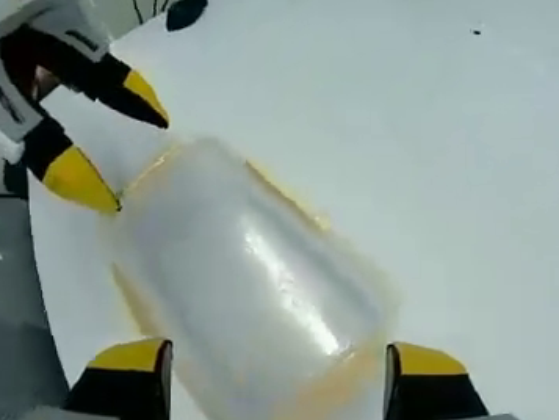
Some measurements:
### Pixel x=357, y=174 is how far from the camera?
Pixel x=357, y=174 sits about 10.2 inches away.

### Is pixel x=254, y=251 less than 20 inches away from where the picture was taken?
Yes.

### How far off is pixel x=357, y=174 from pixel x=492, y=201?
Straight line: 4.5 inches.

